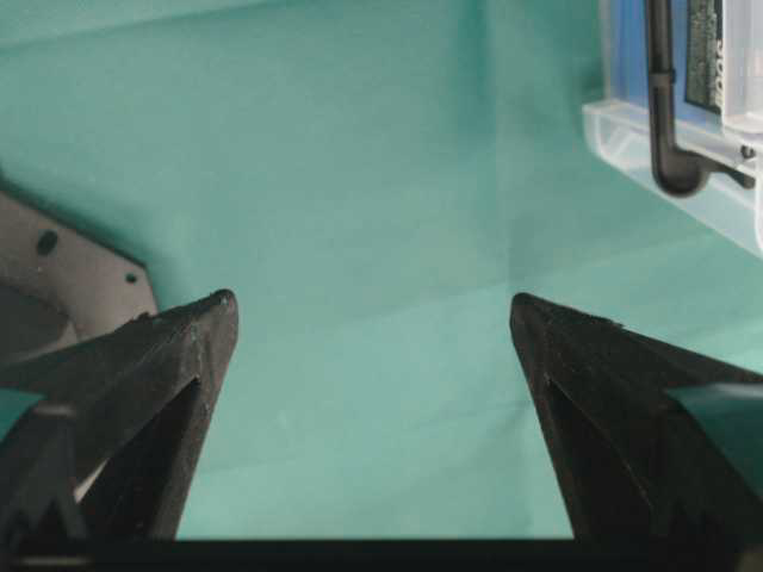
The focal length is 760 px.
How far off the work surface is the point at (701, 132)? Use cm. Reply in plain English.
Relative to the work surface, the height of the point at (701, 132) is 10.9 centimetres.
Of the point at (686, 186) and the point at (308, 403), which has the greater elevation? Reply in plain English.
The one that's higher is the point at (686, 186).
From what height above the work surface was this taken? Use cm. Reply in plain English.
The camera is 36.9 centimetres above the work surface.
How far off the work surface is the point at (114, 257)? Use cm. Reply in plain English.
Measured up from the work surface, the point at (114, 257) is at 1.7 centimetres.
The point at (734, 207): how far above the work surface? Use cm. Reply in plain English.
The point at (734, 207) is 12.9 centimetres above the work surface.
